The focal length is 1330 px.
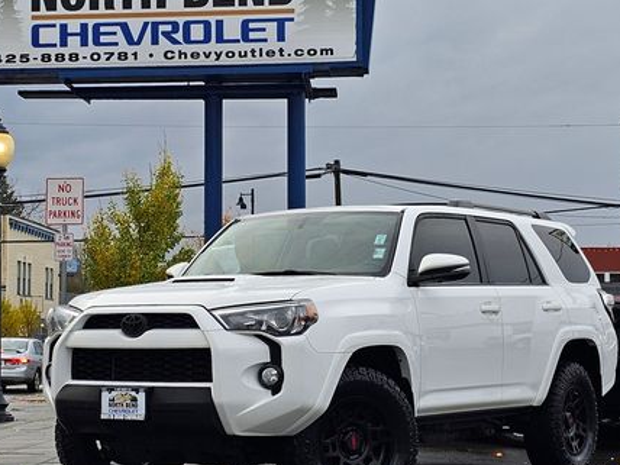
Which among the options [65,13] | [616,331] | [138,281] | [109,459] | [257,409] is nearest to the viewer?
[257,409]

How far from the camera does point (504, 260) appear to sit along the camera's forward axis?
9631 millimetres

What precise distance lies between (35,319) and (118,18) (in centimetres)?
4695

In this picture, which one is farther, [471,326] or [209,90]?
[209,90]

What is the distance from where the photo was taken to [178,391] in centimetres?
725

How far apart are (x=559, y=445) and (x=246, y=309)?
309cm

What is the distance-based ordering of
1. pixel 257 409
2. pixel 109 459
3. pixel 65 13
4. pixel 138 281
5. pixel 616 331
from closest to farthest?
pixel 257 409 → pixel 109 459 → pixel 616 331 → pixel 65 13 → pixel 138 281

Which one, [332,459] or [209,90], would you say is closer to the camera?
[332,459]

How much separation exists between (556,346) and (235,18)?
1227cm

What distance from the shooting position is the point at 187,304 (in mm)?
7375

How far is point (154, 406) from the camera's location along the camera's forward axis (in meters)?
7.28

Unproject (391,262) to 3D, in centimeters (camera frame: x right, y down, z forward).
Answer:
(51, 19, 834)

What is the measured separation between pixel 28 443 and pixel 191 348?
630cm

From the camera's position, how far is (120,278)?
117 ft

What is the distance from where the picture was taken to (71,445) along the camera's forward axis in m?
8.24

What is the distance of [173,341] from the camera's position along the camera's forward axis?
7.30 m

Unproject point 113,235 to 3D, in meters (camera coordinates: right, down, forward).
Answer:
(-5.55, 0.08, 37.40)

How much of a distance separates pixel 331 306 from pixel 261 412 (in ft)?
2.55

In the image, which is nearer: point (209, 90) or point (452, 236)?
point (452, 236)

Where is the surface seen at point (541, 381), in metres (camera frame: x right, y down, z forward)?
(1.61, 1.04, 9.33)

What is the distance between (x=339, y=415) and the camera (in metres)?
7.65

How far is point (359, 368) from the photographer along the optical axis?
25.2ft

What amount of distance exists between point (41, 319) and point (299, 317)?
6347cm
